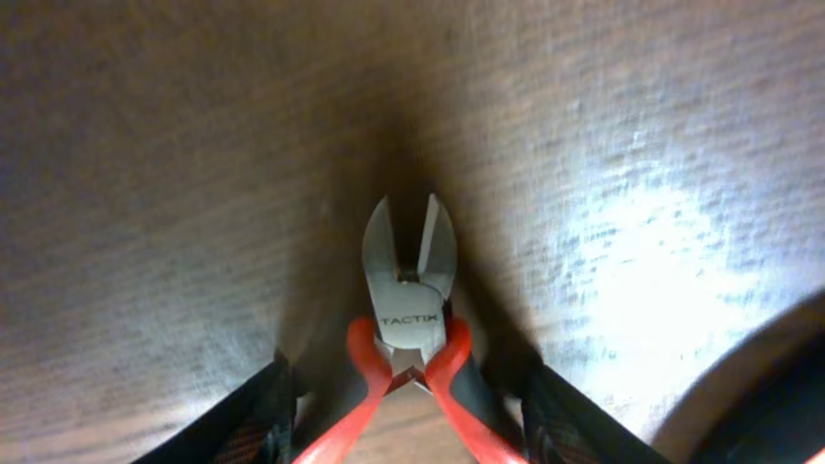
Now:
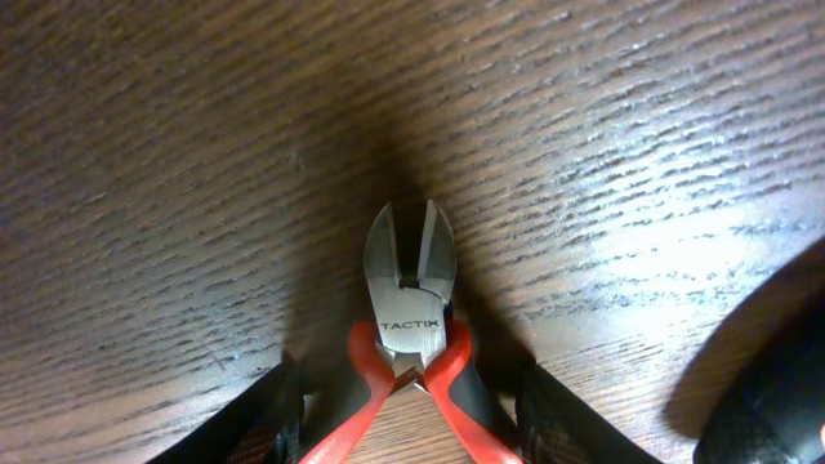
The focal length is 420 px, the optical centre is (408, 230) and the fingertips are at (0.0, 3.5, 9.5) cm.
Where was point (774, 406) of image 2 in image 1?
[746, 457]
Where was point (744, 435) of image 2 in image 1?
out of view
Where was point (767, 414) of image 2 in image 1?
[743, 461]
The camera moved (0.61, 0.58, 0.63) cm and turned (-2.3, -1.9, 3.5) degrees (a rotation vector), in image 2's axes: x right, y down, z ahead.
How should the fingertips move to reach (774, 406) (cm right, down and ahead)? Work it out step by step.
Match in image 1: (746, 457)
Lens distortion: small
Without the rotation = (746, 457) rotated by (2.3, 1.9, -3.5) degrees = (775, 420)
Shift in y = 420 - 406 = 14 px
Pixels from centre = 420 - 230 = 190 px
Depth = (focal length * move down - pixels from centre * move ahead) / shift = (420 * 0.58 - 190 * 0.63) / 14 = (243.6 - 119.7) / 14 = 123.9 / 14 = 8.8 cm
Right of the camera = (x - centre x) * depth / focal length = (774 - 408) * 8.8 / 420 = 7.7 cm
Down from the camera = (y - centre y) * depth / focal length = (406 - 230) * 8.8 / 420 = 3.7 cm
Offset = (right, down, depth) - fingertips = (7.7, 3.7, 8.8) - (0.0, 3.5, 9.5) = (7.7, 0.2, -0.7) cm
Between the fingers? no
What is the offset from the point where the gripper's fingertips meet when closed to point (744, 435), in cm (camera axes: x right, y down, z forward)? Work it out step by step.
Match in image 1: out of view, so can't triangulate
Estimated depth ~ 9.1 cm
Right of the camera = (x - centre x) * depth / focal length = (744 - 408) * 9.1 / 420 = 7.3 cm
Down from the camera = (y - centre y) * depth / focal length = (435 - 230) * 9.1 / 420 = 4.4 cm
Offset = (right, down, depth) - fingertips = (7.3, 4.4, 9.1) - (0.0, 3.5, 9.5) = (7.3, 0.9, -0.4) cm
Between the fingers? no
